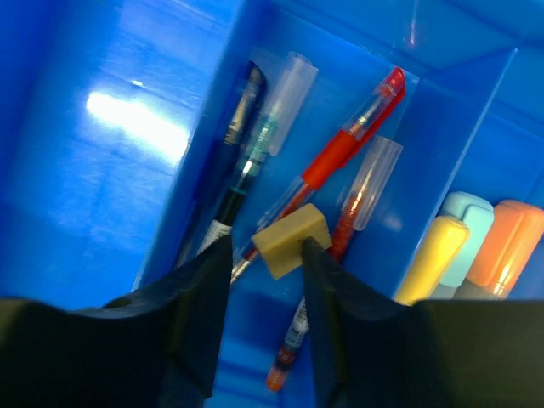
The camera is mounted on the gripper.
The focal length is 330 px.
Relative to the camera, the spot at pixel column 446, row 227 sits at a depth of 17.2 cm.
The spot at pixel column 245, row 87 and the spot at pixel column 446, row 227 sit about 12.8 cm from each other.
The spot at pixel column 131, row 39 is at a depth of 17.7 cm.
From the viewpoint of this photo, the spot at pixel column 25, row 232 is 19.2 cm away.
